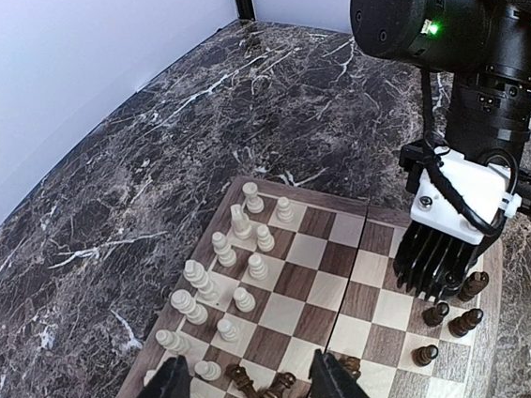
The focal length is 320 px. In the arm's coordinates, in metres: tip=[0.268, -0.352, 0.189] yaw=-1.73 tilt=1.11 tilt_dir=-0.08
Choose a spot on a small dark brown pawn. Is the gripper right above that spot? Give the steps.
Small dark brown pawn: at (424, 355)
Spot straight below the gripper: (282, 396)
Gap right in the image ≈ 0.104 m
Gap up in the image ≈ 0.014 m
Image right, in the arm's axes = (cos(yaw), sin(yaw)) = (cos(-1.73), sin(-1.73)) = (-0.159, -0.987)
Image up, in the arm's axes = (-sin(yaw), cos(yaw)) = (0.987, -0.159)
Move = gap right × image right + gap up × image up = 0.104 × (-0.159, -0.987) + 0.014 × (0.987, -0.159) = (-0.003, -0.105) m
Target = tip + move = (0.268, -0.352) + (-0.003, -0.105) = (0.265, -0.457) m
Distance to move = √((-0.003)² + (-0.105)²) = 0.105 m
Lined up (within 0.02 m)? 0.105 ≥ 0.02, so no
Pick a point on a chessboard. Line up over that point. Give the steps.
Chessboard: at (328, 297)
Spot straight below the gripper: (282, 396)
Gap right in the image ≈ 0.041 m
Gap up in the image ≈ 0.079 m
Image right, in the arm's axes = (cos(yaw), sin(yaw)) = (cos(-1.73), sin(-1.73)) = (-0.159, -0.987)
Image up, in the arm's axes = (-sin(yaw), cos(yaw)) = (0.987, -0.159)
Move = gap right × image right + gap up × image up = 0.041 × (-0.159, -0.987) + 0.079 × (0.987, -0.159) = (0.071, -0.053) m
Target = tip + move = (0.268, -0.352) + (0.071, -0.053) = (0.339, -0.405) m
Distance to move = √(0.071² + (-0.053)²) = 0.089 m
Lined up to begin with (within 0.02 m)? 0.089 ≥ 0.02, so no
